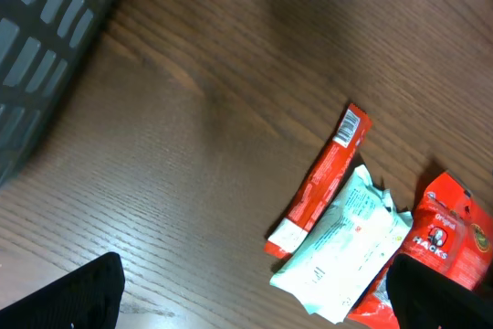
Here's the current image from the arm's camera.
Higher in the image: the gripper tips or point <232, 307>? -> the gripper tips
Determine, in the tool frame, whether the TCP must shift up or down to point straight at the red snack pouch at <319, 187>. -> down
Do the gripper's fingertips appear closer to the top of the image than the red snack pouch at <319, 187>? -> no
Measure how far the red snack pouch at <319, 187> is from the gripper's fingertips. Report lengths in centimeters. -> 18
